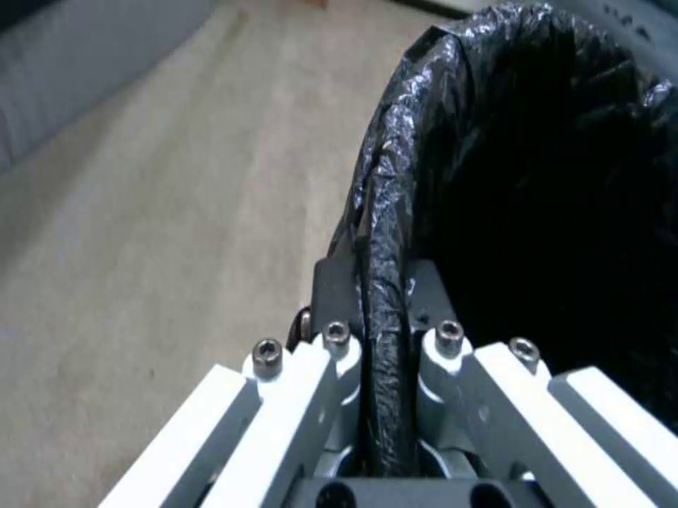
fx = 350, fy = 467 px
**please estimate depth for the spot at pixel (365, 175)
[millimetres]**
around 124 millimetres

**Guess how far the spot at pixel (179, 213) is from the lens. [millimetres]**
around 663 millimetres

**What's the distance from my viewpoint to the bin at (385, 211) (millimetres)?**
around 107 millimetres

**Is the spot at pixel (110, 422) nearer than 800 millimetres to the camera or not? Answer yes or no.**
yes

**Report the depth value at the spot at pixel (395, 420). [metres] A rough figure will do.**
around 0.09 metres

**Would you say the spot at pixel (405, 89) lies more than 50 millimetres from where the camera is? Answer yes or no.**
yes

